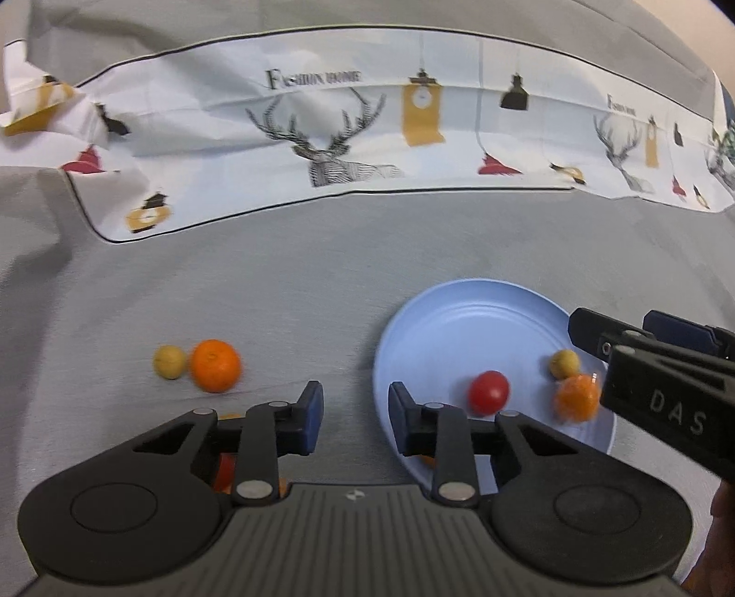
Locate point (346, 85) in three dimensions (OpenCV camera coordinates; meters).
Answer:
(-0.026, -0.288, 0.400)

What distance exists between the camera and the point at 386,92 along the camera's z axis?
42.2 cm

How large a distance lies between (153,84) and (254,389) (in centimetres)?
39.5

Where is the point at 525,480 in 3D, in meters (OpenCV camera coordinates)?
(0.034, 0.039, 0.060)

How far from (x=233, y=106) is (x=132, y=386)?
353mm

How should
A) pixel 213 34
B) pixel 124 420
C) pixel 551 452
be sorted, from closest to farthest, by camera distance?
pixel 551 452 < pixel 124 420 < pixel 213 34

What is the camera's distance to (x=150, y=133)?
0.34m

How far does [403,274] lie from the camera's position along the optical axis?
0.32 meters

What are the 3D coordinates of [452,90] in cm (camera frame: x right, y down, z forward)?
(12.9, -31.2, 43.7)

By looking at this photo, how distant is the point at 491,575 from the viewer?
0.04m

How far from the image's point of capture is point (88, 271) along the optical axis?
26.9cm

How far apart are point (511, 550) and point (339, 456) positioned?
18.2cm

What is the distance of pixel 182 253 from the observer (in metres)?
0.31

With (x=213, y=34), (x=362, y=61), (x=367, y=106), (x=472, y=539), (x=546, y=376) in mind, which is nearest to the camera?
(x=472, y=539)

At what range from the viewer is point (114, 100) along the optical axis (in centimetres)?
28.7

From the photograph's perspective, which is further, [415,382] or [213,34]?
[213,34]

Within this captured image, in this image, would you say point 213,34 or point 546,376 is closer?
point 546,376

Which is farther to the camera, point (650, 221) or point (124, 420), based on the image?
point (650, 221)

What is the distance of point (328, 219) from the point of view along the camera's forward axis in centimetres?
35.3

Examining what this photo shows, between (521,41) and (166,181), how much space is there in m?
0.57

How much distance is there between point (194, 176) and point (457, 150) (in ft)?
1.24

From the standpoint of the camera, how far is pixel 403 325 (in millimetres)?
259
